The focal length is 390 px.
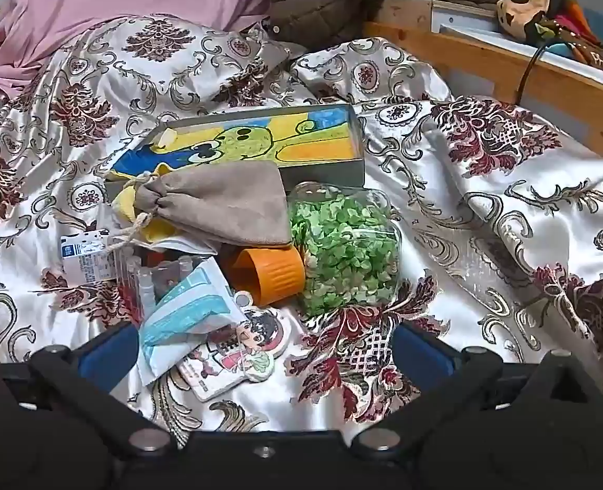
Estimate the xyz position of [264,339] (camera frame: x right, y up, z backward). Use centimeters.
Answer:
(-3.1, -7.9, -31.8)

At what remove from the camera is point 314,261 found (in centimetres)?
35.6

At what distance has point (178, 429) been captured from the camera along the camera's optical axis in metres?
0.251

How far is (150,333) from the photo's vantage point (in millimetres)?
290

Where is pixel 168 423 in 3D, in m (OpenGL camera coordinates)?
(-0.097, -0.132, -0.254)

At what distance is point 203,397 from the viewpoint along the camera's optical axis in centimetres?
27.5

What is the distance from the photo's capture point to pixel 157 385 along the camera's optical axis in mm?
276

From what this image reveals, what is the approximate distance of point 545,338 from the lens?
292 millimetres

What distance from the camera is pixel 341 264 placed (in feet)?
1.198

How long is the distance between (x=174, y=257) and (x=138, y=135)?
54.5cm

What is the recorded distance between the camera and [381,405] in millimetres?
271

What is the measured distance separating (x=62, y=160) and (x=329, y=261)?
627 mm

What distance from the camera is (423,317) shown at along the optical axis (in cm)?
32.9

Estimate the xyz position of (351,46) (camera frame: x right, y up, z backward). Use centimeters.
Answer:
(12.1, 46.6, -82.7)

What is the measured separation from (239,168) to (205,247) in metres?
0.103
